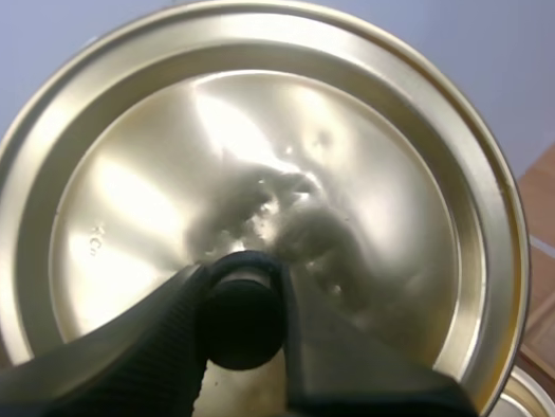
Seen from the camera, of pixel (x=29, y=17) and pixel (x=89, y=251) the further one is pixel (x=29, y=17).
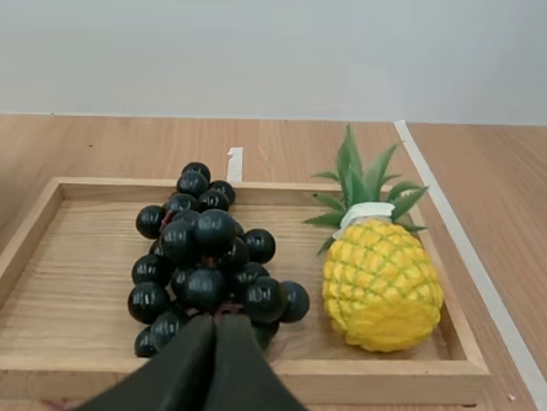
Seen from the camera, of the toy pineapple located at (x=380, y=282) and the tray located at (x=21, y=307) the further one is the tray.
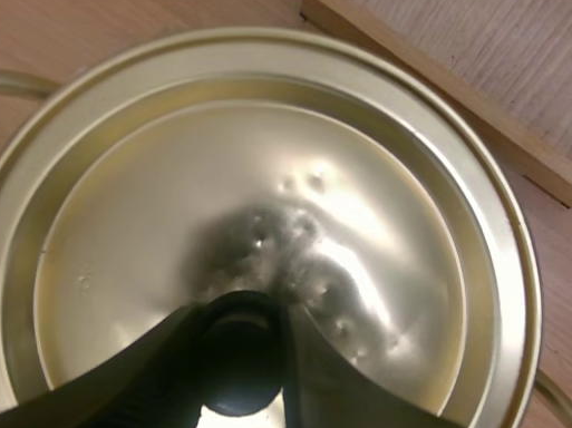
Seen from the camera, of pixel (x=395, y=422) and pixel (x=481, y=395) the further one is pixel (x=481, y=395).
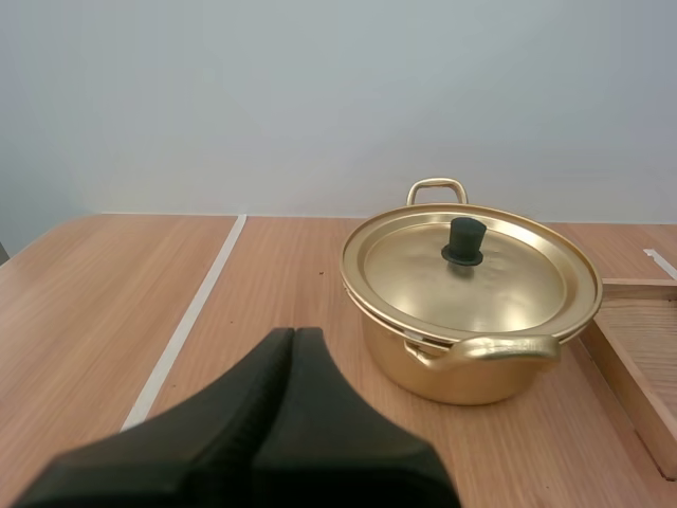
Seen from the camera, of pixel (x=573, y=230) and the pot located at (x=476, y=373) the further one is pixel (x=573, y=230).
